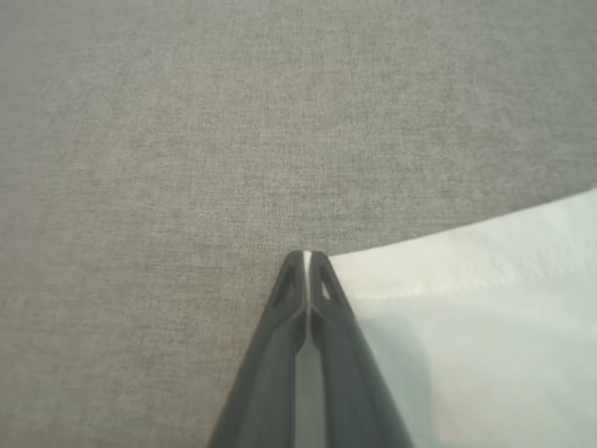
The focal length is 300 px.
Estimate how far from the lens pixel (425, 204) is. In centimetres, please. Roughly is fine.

10

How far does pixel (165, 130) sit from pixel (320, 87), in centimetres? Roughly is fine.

7

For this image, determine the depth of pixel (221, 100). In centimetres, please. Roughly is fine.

13

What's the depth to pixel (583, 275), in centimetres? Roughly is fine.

9

